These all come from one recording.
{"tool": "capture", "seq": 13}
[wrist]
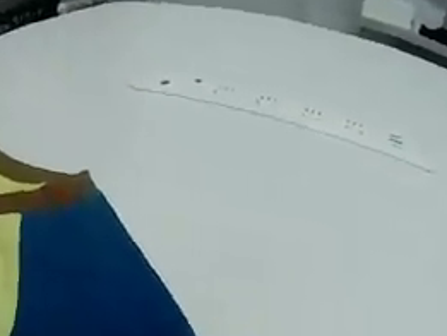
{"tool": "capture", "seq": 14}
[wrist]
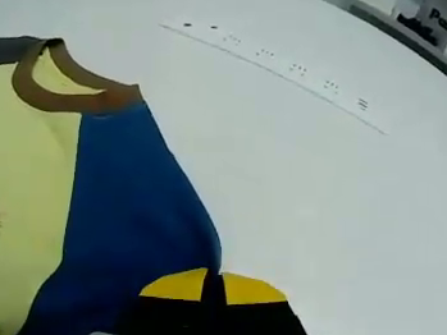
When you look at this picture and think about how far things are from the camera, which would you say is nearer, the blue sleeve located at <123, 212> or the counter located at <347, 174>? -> the blue sleeve
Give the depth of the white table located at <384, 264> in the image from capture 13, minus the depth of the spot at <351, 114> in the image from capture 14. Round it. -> -8 centimetres
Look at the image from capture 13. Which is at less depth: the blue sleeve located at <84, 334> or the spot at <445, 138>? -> the blue sleeve located at <84, 334>
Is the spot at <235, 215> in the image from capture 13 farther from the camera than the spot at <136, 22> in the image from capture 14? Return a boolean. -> false
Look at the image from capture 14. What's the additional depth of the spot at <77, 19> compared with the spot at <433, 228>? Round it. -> approx. 8 centimetres
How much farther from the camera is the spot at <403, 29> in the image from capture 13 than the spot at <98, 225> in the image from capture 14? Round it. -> 150 centimetres
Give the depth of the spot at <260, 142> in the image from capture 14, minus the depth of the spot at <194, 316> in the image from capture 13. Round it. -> 5 centimetres
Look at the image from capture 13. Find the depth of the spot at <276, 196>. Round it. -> approx. 22 centimetres
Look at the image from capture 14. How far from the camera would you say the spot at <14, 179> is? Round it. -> approx. 12 centimetres
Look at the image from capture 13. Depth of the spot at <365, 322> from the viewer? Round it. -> approx. 15 centimetres
